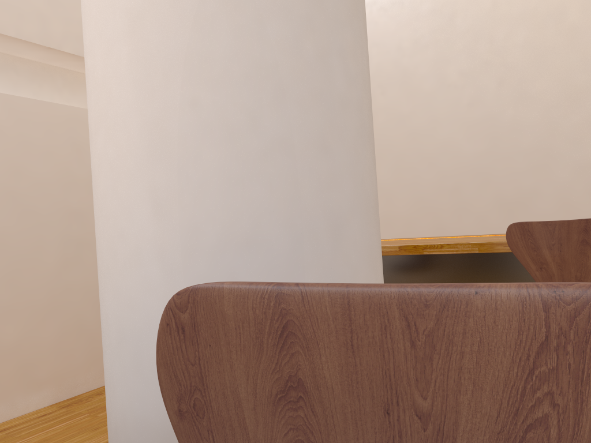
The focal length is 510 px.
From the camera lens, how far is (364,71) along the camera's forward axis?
72cm

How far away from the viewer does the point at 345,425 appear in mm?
359

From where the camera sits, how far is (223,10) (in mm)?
593

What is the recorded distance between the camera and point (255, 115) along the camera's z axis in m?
0.60

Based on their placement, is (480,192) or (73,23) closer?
(73,23)

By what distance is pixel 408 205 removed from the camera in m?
5.01

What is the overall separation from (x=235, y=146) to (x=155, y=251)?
0.16 m

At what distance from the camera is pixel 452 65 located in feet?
15.6

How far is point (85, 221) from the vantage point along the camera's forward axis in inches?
98.6

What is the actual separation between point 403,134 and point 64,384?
12.3ft

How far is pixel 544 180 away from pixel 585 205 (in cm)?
37

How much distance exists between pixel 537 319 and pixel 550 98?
4.65m

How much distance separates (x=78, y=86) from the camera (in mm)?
2772

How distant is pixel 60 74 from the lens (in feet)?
8.81

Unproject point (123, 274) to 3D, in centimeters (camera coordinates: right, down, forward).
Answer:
(-21, 7, 64)

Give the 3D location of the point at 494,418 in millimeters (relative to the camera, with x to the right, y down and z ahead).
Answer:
(119, 118, 305)

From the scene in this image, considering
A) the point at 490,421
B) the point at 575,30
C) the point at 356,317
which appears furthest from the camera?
the point at 575,30

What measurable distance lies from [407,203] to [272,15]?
455 centimetres

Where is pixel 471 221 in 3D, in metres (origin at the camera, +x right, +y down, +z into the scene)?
(1.62, 0.00, 4.70)

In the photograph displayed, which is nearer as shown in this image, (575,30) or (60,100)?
(60,100)

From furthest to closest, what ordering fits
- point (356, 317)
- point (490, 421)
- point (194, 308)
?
point (194, 308), point (356, 317), point (490, 421)

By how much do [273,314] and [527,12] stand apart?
4866mm

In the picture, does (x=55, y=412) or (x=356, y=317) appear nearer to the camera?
(x=356, y=317)
